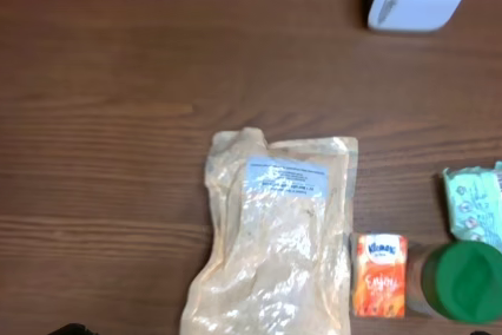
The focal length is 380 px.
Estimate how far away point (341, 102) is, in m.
0.40
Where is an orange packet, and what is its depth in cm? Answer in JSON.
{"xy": [380, 257], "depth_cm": 34.7}
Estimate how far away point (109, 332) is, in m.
0.35
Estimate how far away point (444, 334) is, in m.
0.38
